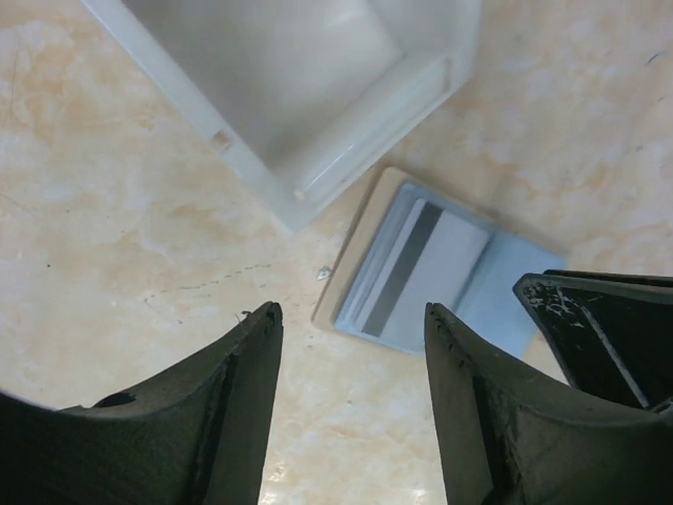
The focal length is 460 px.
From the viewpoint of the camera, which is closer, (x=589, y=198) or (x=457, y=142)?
(x=457, y=142)

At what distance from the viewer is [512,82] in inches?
10.49

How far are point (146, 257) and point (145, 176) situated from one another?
41 millimetres

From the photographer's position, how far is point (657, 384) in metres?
0.158

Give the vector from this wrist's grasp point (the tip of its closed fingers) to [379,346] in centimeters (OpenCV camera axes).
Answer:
(2.3, 4.0, 13.9)

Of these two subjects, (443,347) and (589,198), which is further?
(589,198)

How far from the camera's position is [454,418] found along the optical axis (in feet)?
0.332

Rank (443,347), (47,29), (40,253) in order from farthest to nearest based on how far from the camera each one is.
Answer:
(40,253)
(47,29)
(443,347)

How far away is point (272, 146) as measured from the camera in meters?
0.238

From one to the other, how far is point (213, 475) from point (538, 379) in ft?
0.200

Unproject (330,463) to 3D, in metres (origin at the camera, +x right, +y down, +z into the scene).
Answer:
(-0.004, 0.140, 0.301)

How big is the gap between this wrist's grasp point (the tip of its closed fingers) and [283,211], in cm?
7.3

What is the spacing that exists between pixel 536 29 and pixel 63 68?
0.826 ft

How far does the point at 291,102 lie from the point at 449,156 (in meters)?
0.098

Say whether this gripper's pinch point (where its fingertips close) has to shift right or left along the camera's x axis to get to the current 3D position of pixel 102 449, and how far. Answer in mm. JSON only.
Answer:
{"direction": "left", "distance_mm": 29}

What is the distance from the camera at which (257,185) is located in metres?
0.183

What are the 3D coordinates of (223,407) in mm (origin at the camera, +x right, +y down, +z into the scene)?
(-20, 28, 83)

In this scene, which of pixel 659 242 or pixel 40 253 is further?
pixel 659 242

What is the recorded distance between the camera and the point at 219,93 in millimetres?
224

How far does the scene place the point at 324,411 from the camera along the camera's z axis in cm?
29.0

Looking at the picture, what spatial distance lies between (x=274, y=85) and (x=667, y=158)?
28.0 centimetres

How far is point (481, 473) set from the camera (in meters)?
0.081

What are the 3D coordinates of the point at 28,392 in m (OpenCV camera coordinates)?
(-0.159, 0.073, 0.238)

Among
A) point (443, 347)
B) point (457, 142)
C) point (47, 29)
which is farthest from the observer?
point (457, 142)

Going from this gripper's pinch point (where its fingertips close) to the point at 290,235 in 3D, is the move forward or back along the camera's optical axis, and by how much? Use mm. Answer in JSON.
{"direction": "forward", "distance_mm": 105}

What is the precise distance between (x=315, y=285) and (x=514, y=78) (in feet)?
0.560

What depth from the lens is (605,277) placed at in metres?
0.203
